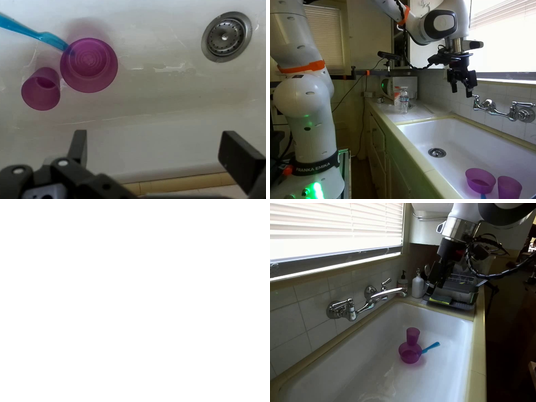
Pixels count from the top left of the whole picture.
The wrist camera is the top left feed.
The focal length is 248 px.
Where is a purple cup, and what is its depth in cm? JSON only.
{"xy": [39, 98], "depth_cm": 52.6}
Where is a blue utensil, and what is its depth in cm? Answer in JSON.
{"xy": [22, 29], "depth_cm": 50.0}
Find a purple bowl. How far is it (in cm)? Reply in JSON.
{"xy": [90, 85], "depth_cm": 54.9}
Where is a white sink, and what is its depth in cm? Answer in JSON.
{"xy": [157, 145], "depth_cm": 58.1}
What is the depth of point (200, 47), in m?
0.555
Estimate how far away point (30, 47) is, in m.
0.523
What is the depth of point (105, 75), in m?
0.538
